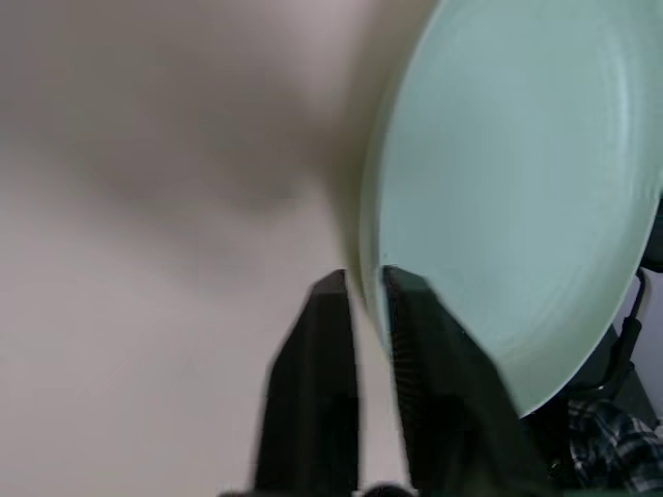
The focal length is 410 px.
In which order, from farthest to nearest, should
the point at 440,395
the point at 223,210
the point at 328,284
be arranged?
1. the point at 223,210
2. the point at 328,284
3. the point at 440,395

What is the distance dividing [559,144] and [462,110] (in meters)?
0.066

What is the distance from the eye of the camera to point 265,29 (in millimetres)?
116

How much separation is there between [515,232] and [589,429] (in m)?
0.837

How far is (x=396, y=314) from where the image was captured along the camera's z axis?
8.3 centimetres

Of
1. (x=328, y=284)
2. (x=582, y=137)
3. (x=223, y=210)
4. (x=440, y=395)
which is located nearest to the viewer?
(x=440, y=395)

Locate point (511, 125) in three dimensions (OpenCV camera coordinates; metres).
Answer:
(0.074, -0.050, 0.164)

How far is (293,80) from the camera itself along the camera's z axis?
125mm

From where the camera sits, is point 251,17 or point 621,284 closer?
point 251,17

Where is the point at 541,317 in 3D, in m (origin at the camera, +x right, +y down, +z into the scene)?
(0.106, 0.034, 0.202)

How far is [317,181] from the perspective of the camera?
0.460 ft

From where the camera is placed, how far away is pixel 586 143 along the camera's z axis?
189 millimetres

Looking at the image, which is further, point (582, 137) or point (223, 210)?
point (582, 137)

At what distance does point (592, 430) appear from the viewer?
2.621ft

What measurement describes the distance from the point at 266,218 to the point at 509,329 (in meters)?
0.132

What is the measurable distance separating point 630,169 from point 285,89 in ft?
0.575

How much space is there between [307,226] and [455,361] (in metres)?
0.083

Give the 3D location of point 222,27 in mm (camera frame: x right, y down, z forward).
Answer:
(-29, -61, 111)

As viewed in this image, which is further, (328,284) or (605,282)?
(605,282)

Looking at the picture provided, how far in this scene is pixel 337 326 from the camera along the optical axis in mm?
77

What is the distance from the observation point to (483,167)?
162mm

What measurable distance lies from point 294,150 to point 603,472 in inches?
37.71

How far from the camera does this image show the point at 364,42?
0.133m
